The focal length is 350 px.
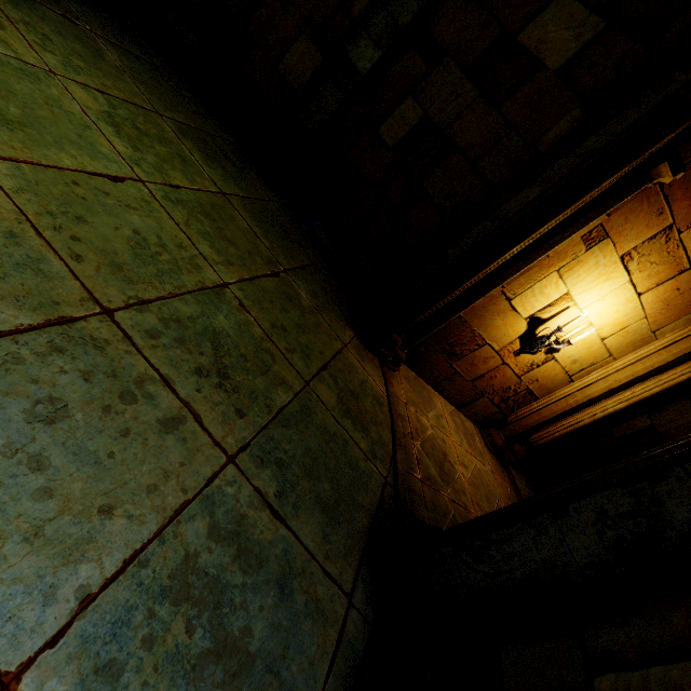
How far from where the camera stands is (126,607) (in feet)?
4.36

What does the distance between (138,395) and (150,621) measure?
1009mm

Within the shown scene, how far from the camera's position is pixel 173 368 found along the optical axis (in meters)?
2.11

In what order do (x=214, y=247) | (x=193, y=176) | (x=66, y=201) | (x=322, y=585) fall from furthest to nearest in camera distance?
1. (x=193, y=176)
2. (x=214, y=247)
3. (x=66, y=201)
4. (x=322, y=585)

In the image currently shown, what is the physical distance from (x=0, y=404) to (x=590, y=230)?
17.6 ft

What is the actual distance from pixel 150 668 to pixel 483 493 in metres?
4.48

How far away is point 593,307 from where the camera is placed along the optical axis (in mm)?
4809

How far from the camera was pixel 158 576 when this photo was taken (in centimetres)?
146

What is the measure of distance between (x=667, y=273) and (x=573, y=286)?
117cm

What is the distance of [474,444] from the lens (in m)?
5.74

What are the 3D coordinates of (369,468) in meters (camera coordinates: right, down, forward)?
(0.21, 1.08, 3.04)

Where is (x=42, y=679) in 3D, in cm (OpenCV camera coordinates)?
(-95, 105, 109)

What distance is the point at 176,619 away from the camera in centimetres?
142

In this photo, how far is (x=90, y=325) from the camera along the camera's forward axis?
6.13ft

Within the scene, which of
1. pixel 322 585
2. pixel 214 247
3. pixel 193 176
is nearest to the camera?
pixel 322 585

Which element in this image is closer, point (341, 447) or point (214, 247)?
point (341, 447)

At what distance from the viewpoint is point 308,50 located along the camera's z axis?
5270 mm

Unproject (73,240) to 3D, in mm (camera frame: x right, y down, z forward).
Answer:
(-1650, -640, 2100)

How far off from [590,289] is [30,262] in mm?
5695

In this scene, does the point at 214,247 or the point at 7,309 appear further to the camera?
the point at 214,247

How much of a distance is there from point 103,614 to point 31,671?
212mm

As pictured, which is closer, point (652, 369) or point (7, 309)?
point (7, 309)

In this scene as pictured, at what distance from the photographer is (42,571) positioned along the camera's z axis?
47.9 inches
